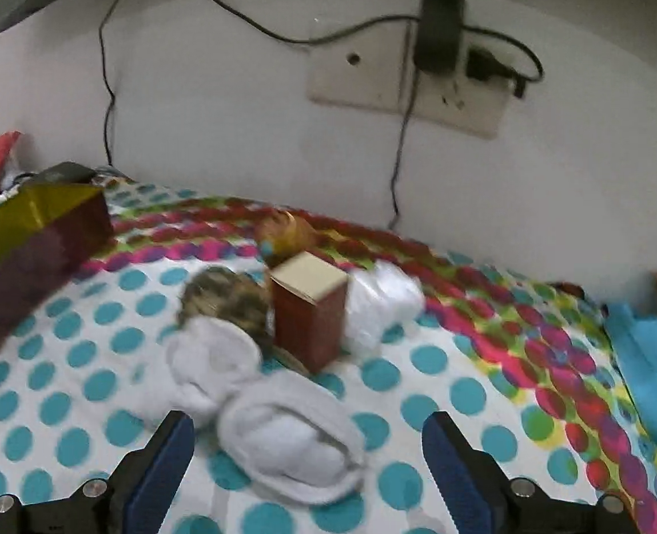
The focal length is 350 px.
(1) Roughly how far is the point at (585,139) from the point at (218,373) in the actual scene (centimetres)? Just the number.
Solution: 32.1
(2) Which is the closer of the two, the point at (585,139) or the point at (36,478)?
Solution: point at (36,478)
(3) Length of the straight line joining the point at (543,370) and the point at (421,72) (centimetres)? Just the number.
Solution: 24.4
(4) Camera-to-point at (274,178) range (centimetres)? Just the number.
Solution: 36.0
